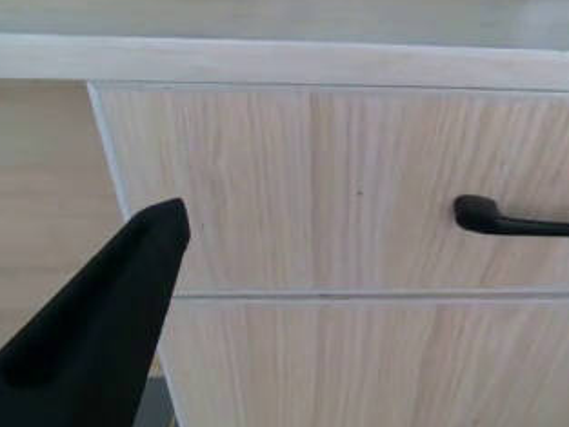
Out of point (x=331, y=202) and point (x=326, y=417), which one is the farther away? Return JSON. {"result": "point (x=326, y=417)"}
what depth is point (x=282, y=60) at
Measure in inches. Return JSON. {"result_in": 9.4}
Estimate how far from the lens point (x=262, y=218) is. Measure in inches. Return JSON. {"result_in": 11.6}
